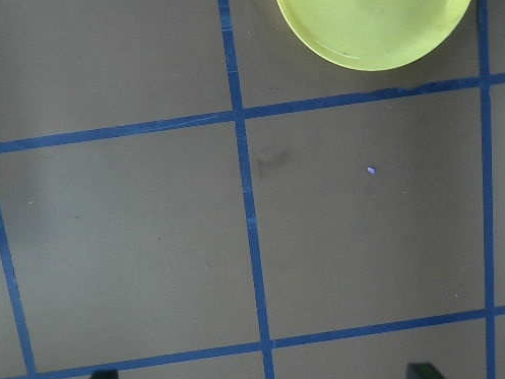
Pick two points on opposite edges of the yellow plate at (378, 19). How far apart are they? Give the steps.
True size ≈ 15.9 cm
Opposite edges: (283, 14), (462, 14)
Size in pixels = 462 - 283 = 179 px
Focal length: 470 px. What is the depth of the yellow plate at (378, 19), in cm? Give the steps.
Distance = focal length · true size / size in pixels = 470 · 15.9 / 179 = 41.7 cm
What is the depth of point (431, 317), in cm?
49.3
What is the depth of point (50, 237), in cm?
45.8
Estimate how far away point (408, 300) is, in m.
0.487
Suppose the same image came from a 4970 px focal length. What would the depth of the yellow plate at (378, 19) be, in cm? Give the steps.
Distance = focal length · true size / size in pixels = 4970 · 15.9 / 179 = 441.5 cm
